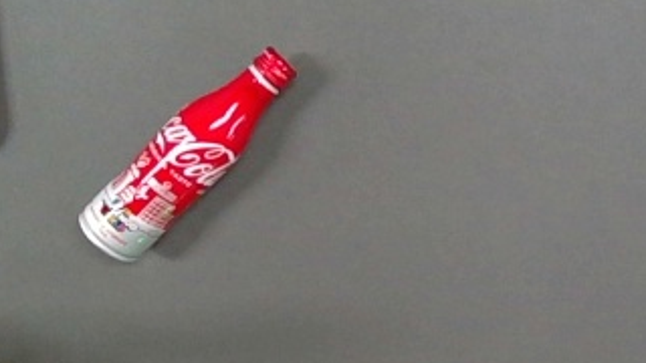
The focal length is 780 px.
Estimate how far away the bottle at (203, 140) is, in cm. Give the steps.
Physical size: about 19.2 cm
Opposite edges: (97, 247), (286, 58)
Apparent size = sqrt((286 - 97)^2 + (247 - 58)^2) = 267 px
Depth = focal length * physical size / apparent size = 780 * 19.2 / 267 = 56.1 cm
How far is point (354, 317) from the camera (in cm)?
61.3
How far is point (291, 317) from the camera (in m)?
0.614
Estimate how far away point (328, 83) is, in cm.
57.9
